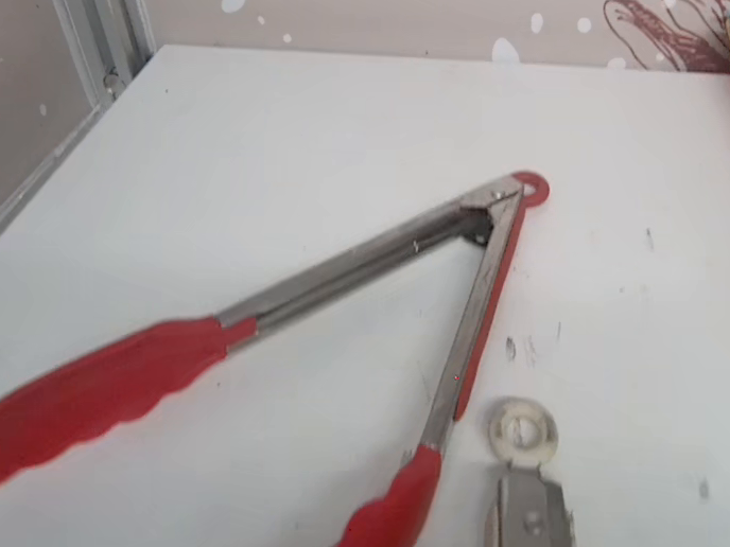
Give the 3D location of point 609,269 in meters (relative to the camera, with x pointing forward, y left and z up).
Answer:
(0.298, -0.107, 0.002)

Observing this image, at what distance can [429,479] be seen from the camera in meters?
0.215

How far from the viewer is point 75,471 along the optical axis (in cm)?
26.0

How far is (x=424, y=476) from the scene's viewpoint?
0.214 m

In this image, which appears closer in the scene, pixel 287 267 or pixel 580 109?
pixel 287 267

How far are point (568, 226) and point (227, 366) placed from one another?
0.158 m

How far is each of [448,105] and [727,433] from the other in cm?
23.0

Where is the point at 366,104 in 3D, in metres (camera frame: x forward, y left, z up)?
(0.409, -0.003, 0.092)

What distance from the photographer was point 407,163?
0.366 meters

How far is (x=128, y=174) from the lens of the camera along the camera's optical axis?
37.9cm

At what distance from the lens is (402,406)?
26.2cm

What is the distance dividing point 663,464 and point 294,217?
19.1cm

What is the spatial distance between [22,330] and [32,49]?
0.708ft

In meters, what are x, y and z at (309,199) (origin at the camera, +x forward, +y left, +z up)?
(0.352, 0.025, 0.035)

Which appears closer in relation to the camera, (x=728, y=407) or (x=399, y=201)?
(x=728, y=407)

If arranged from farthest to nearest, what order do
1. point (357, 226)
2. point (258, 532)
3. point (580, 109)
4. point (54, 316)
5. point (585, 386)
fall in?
point (580, 109), point (357, 226), point (54, 316), point (585, 386), point (258, 532)

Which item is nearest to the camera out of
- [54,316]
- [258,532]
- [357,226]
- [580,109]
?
[258,532]

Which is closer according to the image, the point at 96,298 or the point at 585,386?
the point at 585,386

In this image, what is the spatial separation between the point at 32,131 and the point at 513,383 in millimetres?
344

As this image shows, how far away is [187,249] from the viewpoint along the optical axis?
13.13 inches

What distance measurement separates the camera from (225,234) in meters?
0.339

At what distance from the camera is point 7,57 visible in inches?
17.15

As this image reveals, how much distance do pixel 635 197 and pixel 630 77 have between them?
114 millimetres
